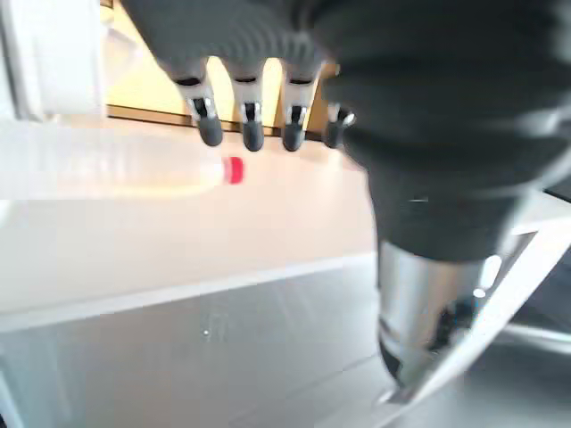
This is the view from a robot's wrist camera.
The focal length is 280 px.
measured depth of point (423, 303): 0.098 m
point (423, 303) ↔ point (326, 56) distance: 0.082 m
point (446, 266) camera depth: 0.085 m
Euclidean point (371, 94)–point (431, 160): 0.020 m
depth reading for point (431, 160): 0.063 m
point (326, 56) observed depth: 0.064 m
